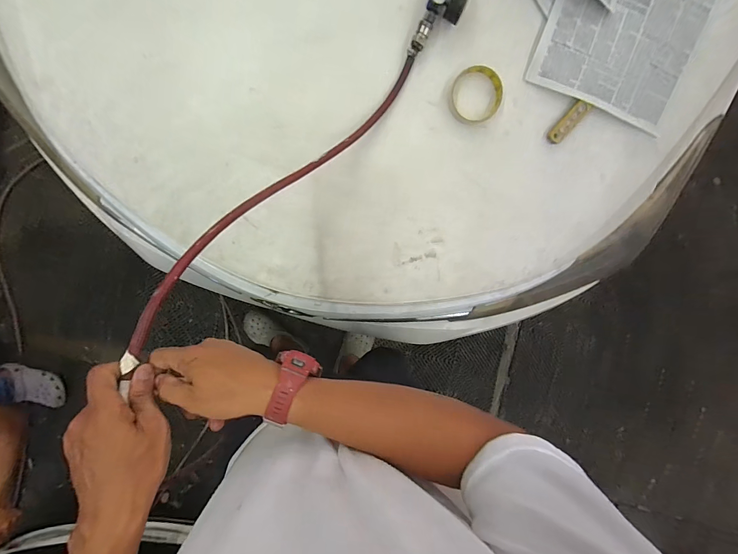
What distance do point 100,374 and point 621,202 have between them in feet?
2.75

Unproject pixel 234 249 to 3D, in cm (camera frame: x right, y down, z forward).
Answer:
(-25.7, -5.2, 64.5)

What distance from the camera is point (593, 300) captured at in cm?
140.5

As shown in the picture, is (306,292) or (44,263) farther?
(44,263)

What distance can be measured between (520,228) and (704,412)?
1.67m

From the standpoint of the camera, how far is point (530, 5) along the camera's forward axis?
524 mm

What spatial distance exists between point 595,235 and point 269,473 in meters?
0.70

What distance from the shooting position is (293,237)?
62.7 cm

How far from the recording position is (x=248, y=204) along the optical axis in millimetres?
451

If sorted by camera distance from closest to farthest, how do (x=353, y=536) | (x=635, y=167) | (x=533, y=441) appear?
(x=353, y=536) → (x=533, y=441) → (x=635, y=167)

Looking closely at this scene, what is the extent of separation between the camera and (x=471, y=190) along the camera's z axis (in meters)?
0.60

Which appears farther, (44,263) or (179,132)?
(44,263)

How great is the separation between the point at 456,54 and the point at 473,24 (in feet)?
0.16

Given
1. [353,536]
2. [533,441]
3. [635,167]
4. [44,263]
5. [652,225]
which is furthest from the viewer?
[44,263]

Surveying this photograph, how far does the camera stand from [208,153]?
1.939 ft

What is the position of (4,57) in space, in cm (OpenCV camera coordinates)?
(-64.9, -39.1, 60.3)

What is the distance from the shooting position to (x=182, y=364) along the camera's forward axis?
35.2 centimetres

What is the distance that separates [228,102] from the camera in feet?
1.85

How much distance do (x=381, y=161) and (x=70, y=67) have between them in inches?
21.71

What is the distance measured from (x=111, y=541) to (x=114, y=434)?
3.39 inches

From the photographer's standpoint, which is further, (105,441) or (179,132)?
(179,132)

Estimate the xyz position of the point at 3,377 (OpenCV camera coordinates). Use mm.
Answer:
(-1400, 383, 1294)

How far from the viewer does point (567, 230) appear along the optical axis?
64.2cm
